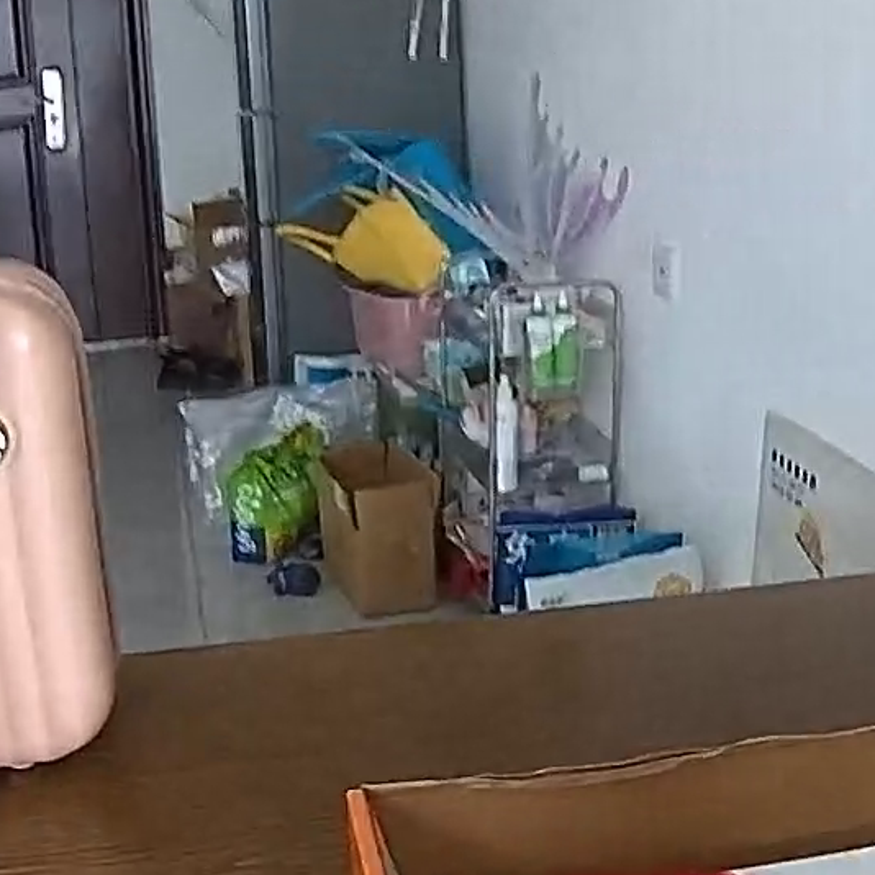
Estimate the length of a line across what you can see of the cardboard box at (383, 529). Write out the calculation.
Actual size ≈ 23.5 cm
Edges: (323, 533), (434, 526)
Apparent size = √((434 - 323)² + (533 - 526)²) = 111 px
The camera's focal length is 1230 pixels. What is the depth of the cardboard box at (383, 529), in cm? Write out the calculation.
Depth = focal length · actual size / apparent size = 1230 · 23.5 / 111 = 260.4 cm
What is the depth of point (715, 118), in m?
1.673
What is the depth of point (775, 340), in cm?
159.8
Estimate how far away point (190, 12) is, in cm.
431.0
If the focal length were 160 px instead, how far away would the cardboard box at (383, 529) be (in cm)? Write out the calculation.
Depth = focal length · actual size / apparent size = 160 · 23.5 / 111 = 33.9 cm
